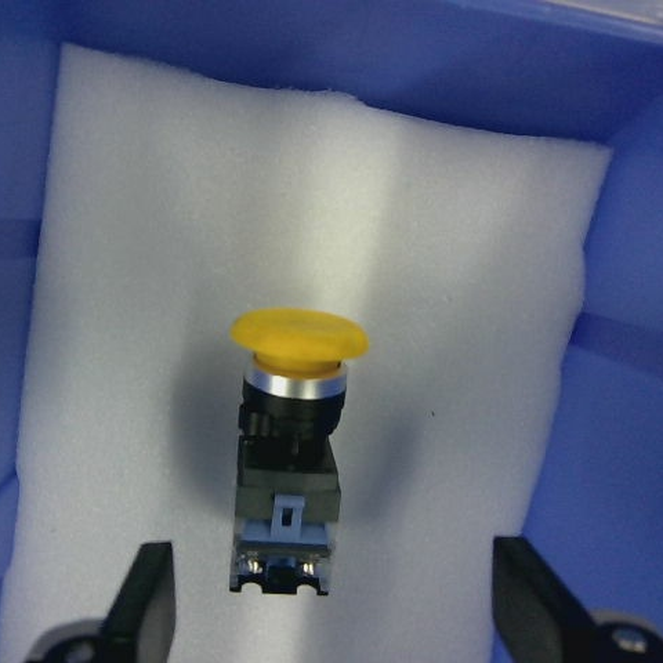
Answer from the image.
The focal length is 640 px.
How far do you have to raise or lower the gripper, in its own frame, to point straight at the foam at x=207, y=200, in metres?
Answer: Up by 0.093 metres.
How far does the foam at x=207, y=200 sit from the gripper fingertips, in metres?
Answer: 0.111 metres.
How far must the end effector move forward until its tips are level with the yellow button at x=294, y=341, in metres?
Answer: 0.014 metres.
